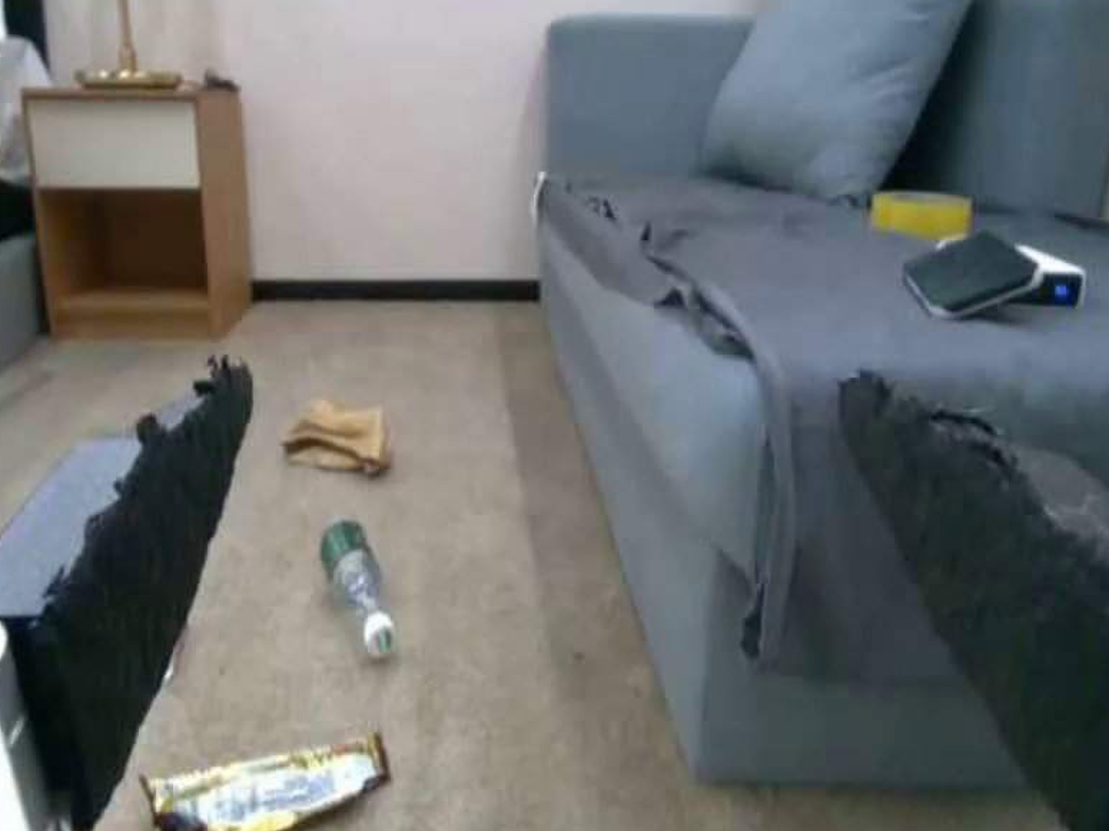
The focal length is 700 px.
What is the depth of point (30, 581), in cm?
7.1
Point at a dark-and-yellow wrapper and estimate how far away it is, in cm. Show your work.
Position in the image: (218, 808)
Edges: (152, 820), (390, 775)
Apparent span = √((390 - 152)² + (820 - 775)²) = 242 px
Physical span ≈ 19.4 cm
Distance = focal length · physical span / apparent span = 700 · 19.4 / 242 = 56.1 cm
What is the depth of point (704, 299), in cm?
61.9
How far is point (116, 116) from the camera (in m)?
1.559
